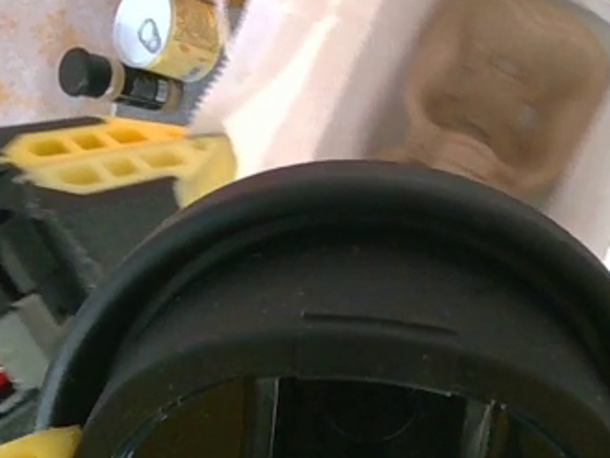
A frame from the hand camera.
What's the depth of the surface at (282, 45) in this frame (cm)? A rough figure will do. around 21 cm
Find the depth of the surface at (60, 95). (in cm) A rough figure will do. around 78 cm
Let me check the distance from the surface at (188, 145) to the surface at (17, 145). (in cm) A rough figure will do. around 5 cm
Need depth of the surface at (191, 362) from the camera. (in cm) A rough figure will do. around 7 cm
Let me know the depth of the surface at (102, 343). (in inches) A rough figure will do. around 4 in
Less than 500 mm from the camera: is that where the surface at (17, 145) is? yes
